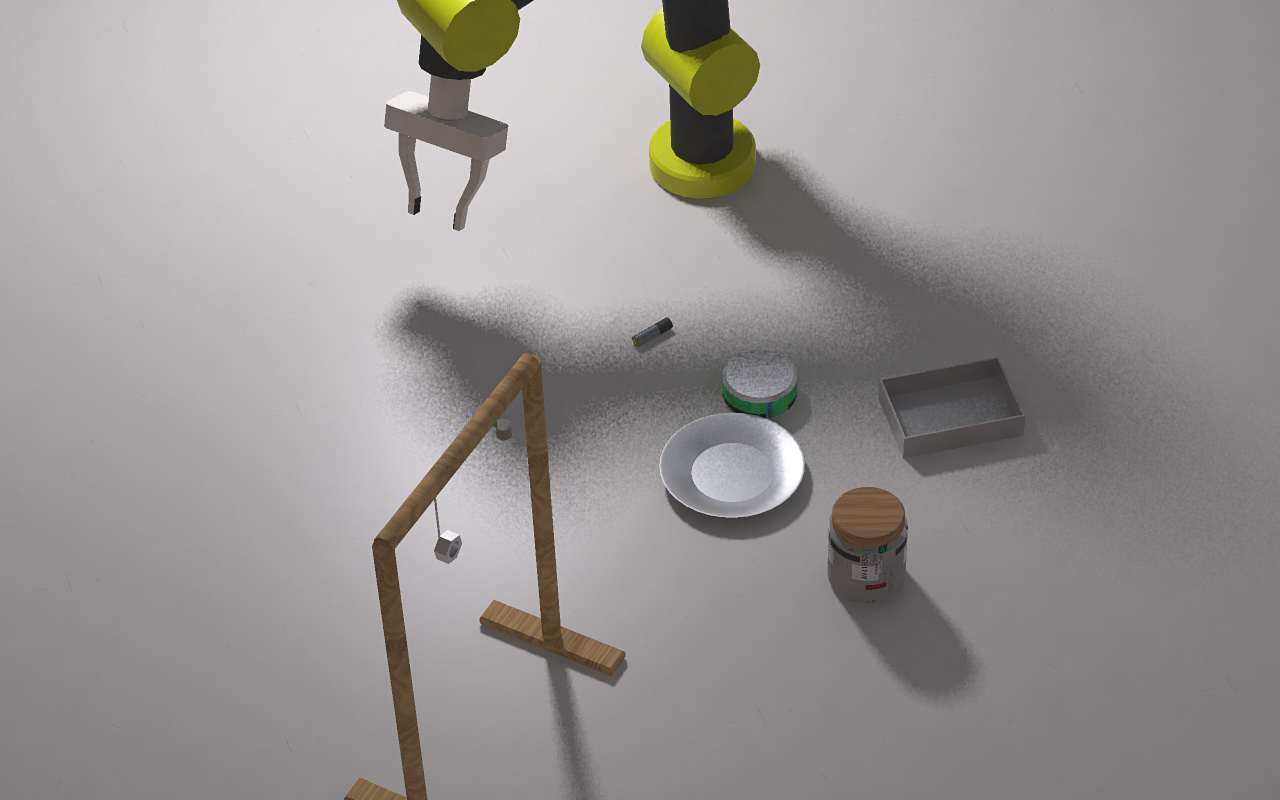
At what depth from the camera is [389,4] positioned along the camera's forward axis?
398.9cm

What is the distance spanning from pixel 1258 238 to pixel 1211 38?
38.3cm

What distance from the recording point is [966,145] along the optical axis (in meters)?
3.75

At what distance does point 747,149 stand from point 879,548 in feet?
2.36

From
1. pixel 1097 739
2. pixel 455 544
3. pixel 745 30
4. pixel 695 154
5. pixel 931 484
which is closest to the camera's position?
pixel 455 544

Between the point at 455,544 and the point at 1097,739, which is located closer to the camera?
the point at 455,544

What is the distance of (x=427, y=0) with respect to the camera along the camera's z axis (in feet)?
11.11

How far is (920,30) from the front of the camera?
12.849 ft

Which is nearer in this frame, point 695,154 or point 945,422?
point 945,422

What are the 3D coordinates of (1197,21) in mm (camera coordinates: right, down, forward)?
(719, -488, 3912)

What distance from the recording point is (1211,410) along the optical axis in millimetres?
3415

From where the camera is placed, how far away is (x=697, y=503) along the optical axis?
3.32 m

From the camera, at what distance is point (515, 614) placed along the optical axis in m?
3.22

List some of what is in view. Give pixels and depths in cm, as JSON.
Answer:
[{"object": "battery", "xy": [652, 332], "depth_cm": 351.5}, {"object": "nut", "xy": [448, 547], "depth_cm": 284.9}]

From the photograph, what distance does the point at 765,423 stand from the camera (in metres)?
3.40

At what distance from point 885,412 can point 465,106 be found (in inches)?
23.33

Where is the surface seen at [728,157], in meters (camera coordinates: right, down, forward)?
(0.108, -0.295, 3.696)

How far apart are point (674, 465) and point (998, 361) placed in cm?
39.3
